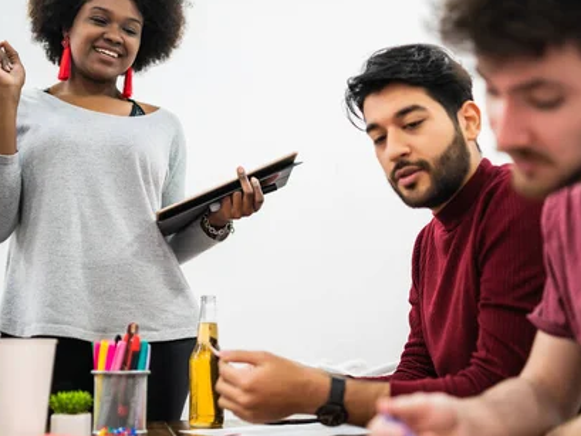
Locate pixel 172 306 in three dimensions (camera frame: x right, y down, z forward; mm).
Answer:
(-262, 196, 1727)

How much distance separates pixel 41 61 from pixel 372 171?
131cm

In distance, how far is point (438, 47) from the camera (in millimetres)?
1607

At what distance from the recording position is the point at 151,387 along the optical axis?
1637mm

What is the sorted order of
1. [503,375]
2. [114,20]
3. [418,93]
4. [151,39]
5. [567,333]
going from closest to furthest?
[567,333] < [503,375] < [418,93] < [114,20] < [151,39]

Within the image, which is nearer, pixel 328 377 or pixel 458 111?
pixel 328 377

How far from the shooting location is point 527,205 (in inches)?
51.7

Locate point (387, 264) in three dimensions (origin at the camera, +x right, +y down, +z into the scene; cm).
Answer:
(38, 18, 299)

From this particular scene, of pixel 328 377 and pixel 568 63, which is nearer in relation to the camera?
pixel 568 63

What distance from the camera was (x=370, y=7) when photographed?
10.4 feet

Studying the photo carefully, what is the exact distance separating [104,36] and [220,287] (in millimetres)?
1259

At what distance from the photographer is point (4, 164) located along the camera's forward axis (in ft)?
5.30

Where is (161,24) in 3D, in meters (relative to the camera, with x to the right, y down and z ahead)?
(-0.37, -0.55, 2.20)

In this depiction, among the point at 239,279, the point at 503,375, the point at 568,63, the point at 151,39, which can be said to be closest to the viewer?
the point at 568,63

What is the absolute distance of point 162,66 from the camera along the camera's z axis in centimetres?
299

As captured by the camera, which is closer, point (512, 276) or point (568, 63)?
point (568, 63)

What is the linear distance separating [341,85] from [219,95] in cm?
50

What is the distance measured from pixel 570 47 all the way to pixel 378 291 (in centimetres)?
227

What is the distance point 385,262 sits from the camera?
2.99m

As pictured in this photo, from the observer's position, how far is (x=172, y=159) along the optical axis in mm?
1950

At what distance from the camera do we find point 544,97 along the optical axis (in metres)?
0.75

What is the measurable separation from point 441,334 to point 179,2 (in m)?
1.33

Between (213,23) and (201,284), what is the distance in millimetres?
1042
